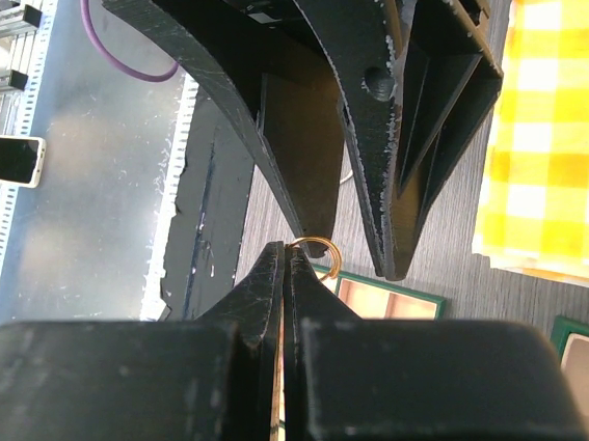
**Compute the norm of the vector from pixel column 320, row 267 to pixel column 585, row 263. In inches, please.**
That's roughly 8.1 inches.

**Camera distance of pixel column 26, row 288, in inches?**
24.5 inches or so.

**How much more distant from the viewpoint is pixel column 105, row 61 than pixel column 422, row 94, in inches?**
Approximately 18.3 inches.

